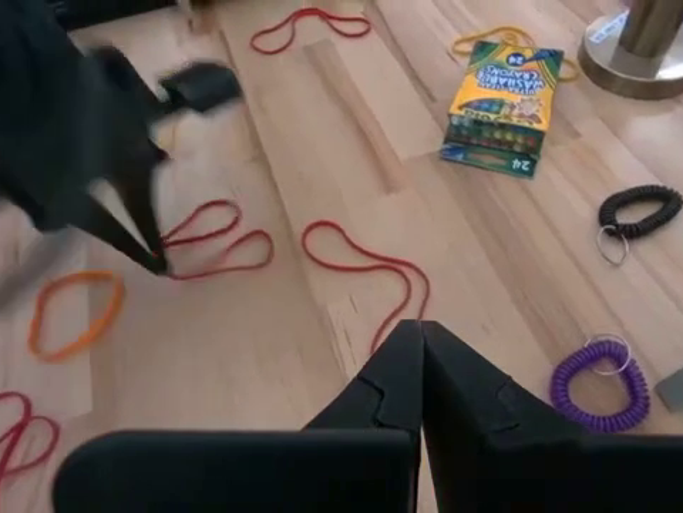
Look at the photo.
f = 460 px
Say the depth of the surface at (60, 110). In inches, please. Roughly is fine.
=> ~8 inches
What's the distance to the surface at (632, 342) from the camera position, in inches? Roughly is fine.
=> ~10 inches
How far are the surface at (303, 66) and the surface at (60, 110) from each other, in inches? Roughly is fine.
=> ~10 inches
